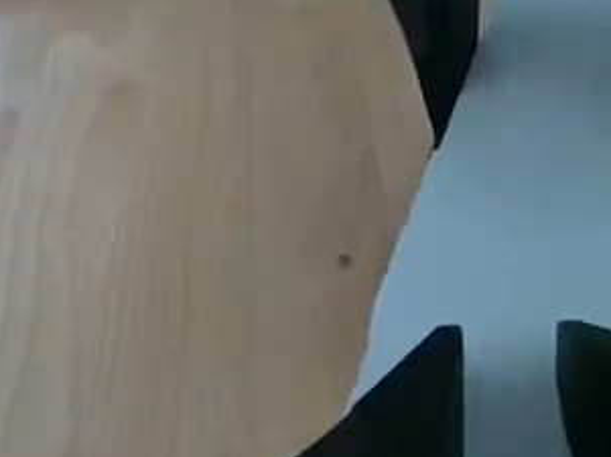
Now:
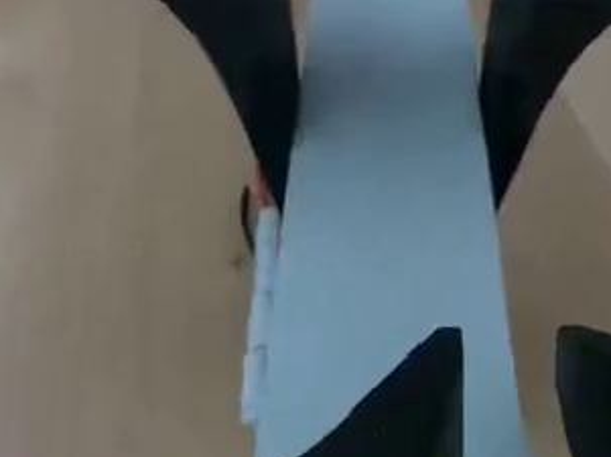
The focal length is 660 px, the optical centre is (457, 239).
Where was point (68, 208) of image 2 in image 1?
[168, 210]
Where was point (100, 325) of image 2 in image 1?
[203, 331]
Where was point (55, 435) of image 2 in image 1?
[160, 448]
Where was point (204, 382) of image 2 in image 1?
[312, 392]
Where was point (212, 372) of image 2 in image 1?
[320, 381]
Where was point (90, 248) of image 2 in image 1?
[191, 251]
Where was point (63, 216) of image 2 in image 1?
[164, 218]
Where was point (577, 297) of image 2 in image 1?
out of view
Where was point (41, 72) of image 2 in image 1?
[140, 75]
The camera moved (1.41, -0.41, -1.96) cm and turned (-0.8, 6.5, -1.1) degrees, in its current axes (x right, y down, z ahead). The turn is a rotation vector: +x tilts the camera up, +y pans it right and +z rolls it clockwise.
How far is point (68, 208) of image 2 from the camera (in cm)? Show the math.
In image 1: (168, 210)
Lens distortion: small
Without the rotation = (168, 210) rotated by (0.8, -6.5, 1.1) degrees = (74, 192)
Shift in y = 192 - 208 = -16 px
Pixels from centre = 192 - 239 = -47 px
Depth = (focal length * move down - pixels from centre * move ahead) / shift = (660 * (-0.41) - (-47) * (-1.96)) / (-16) = (-270.6 - 92.12) / (-16) = -362.72 / (-16) = 22.7 cm
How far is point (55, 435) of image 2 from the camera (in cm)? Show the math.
In image 1: (160, 448)
Lens distortion: small
Without the rotation = (160, 448) rotated by (0.8, -6.5, 1.1) degrees = (62, 444)
Shift in y = 444 - 435 = 9 px, too small to triangulate
Estimated depth: about 17.3 cm
